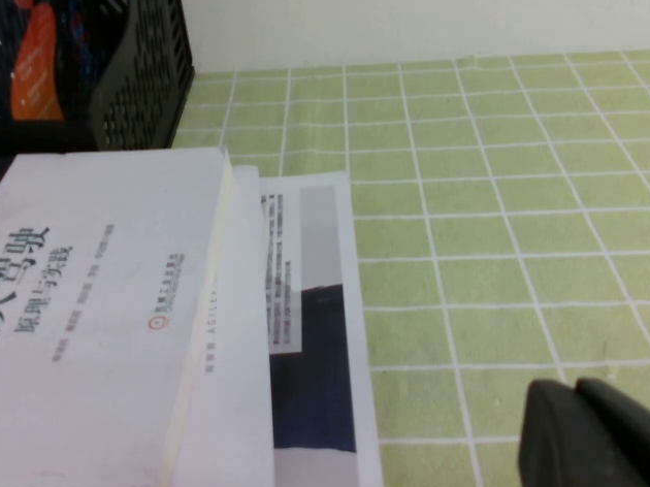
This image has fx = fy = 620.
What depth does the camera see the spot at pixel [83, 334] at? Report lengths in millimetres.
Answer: 213 millimeters
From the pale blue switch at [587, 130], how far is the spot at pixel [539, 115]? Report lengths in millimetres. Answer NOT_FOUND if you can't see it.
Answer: NOT_FOUND
